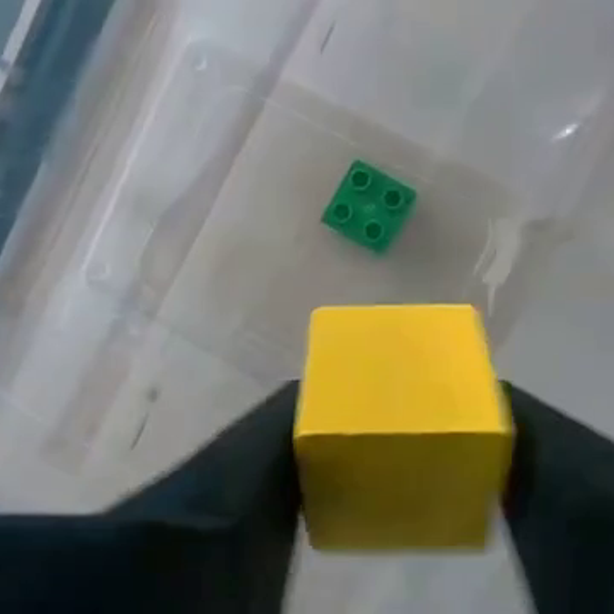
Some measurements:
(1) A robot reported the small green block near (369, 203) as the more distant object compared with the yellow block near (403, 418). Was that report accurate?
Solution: yes
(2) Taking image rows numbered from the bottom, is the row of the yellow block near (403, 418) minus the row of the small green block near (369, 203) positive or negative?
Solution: negative
